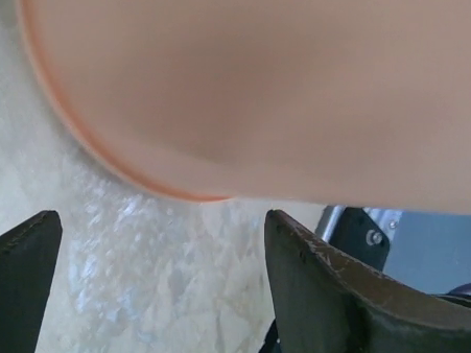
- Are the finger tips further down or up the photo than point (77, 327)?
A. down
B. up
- B
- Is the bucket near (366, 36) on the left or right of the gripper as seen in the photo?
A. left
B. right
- B
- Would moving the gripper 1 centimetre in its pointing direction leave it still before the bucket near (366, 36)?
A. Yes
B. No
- A
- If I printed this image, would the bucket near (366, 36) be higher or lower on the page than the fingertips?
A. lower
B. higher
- B
